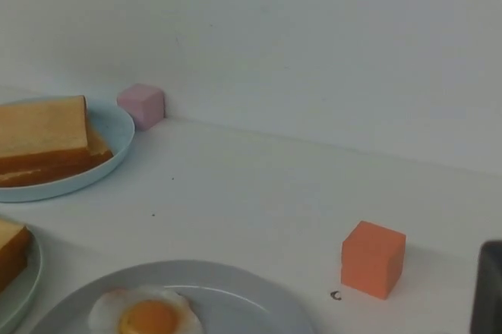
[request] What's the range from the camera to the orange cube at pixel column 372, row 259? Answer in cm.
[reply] 47.9
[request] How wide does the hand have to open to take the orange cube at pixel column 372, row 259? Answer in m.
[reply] 0.046
